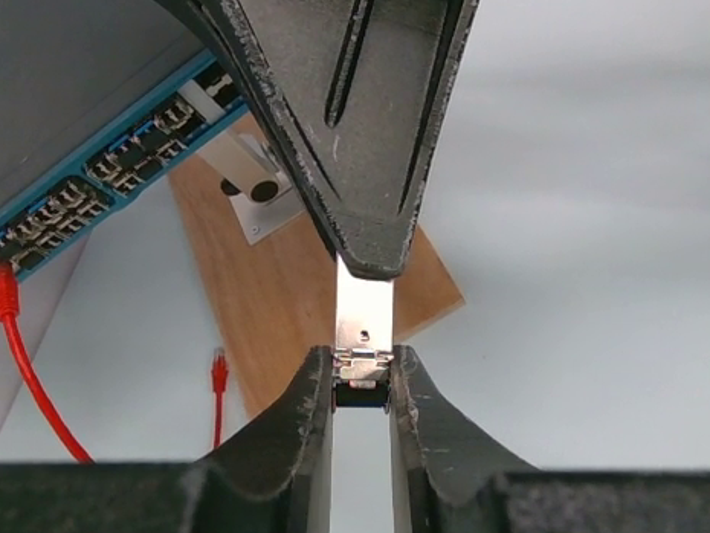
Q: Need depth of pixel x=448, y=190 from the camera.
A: 56.3 centimeters.
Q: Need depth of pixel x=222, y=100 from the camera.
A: 30.0 centimeters.
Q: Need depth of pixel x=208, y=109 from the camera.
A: 30.2 centimeters.
